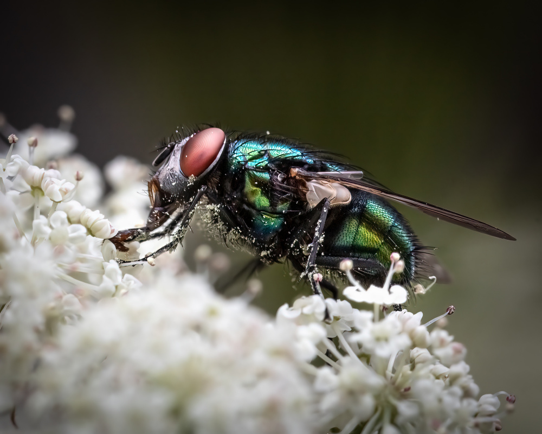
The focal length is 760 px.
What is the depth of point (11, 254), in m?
0.018
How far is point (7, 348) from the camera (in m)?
0.017
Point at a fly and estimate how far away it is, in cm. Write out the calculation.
Pixel: (284, 208)
Edges: (151, 178), (514, 238)
Span in the image = √((514 - 151)² + (238 - 178)²) = 368 px
True span ≈ 1.1 cm
Depth = focal length · true span / span in the image = 760 · 1.1 / 368 = 2.3 cm
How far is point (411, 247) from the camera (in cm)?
2.3
